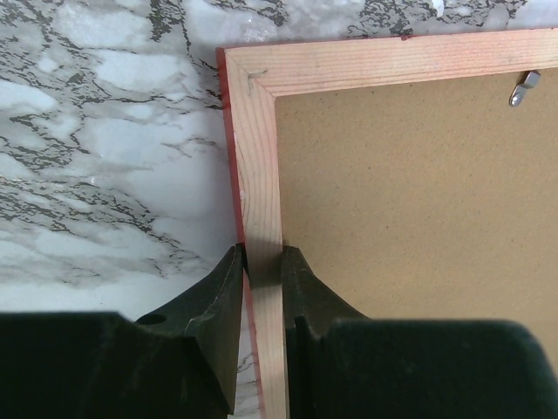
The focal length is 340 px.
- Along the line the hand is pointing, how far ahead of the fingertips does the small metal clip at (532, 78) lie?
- Approx. 6.3 centimetres.
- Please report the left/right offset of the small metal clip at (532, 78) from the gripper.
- Roughly 11.9 centimetres to the right.
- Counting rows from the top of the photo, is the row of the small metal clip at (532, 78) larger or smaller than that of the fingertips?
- The row number is smaller for the small metal clip at (532, 78).
